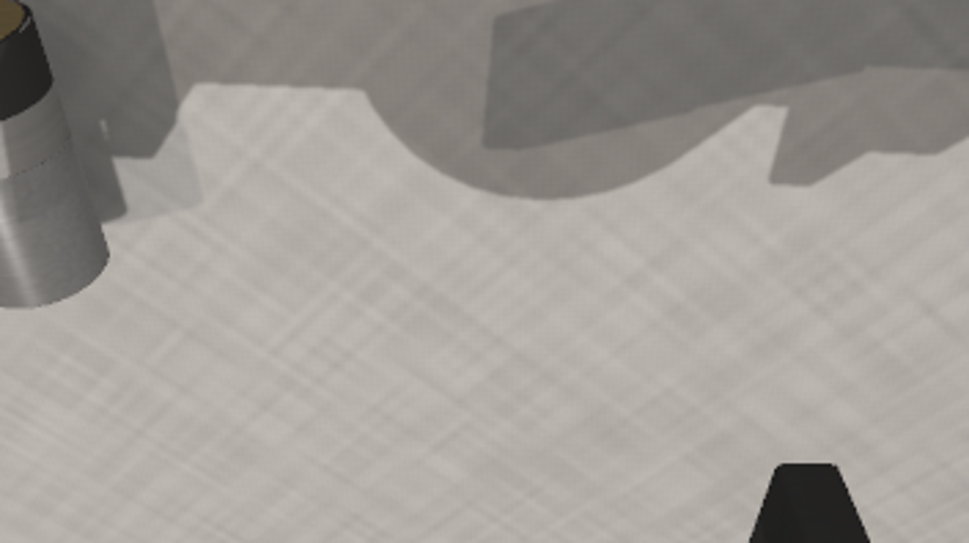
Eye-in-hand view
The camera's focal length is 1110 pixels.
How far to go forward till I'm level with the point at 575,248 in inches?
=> 3.1 inches
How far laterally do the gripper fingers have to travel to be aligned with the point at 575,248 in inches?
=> 1.6 inches right
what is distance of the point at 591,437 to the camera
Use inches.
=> 10.0 inches
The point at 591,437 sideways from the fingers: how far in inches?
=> 2.1 inches right
